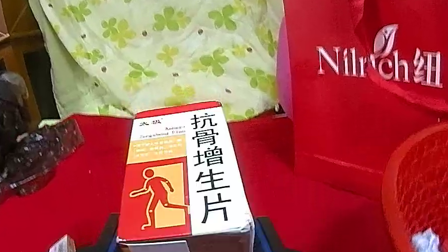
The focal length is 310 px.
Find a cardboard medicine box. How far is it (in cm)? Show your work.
Position in the image: (186, 186)
Opposite edges: (119, 209), (243, 191)
Size in the image = √((243 - 119)² + (209 - 191)²) = 125 px
Actual size ≈ 4.6 cm
Distance from the camera = focal length · actual size / size in the image = 310 · 4.6 / 125 = 11.4 cm
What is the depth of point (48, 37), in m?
1.13
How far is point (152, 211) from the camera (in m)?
0.11
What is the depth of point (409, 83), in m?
0.28
